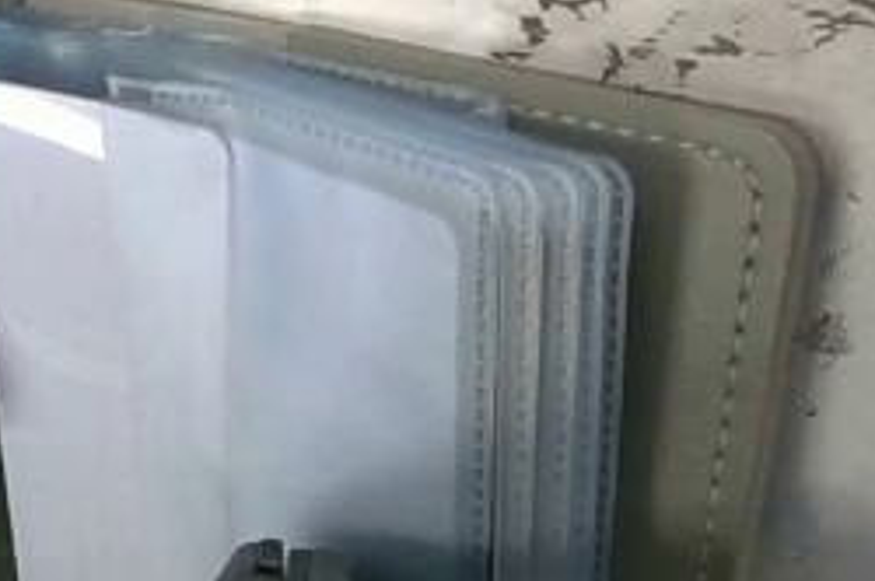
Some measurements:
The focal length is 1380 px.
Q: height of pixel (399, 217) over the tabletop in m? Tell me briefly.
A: Relative to the tabletop, the height of pixel (399, 217) is 0.018 m.
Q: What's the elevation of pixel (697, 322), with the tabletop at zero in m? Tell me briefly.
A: Measured up from the tabletop, pixel (697, 322) is at 0.000 m.
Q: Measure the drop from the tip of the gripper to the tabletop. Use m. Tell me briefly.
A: To bring its tips level with the tabletop, the hand must descend 0.018 m.
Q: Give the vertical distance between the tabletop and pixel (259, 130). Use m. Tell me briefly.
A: Pixel (259, 130) is 0.016 m above the tabletop.
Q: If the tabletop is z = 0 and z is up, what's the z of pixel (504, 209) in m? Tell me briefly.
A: Pixel (504, 209) is 0.016 m above the tabletop.
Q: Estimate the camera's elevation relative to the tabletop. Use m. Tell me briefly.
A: The camera is 0.105 m above the tabletop.
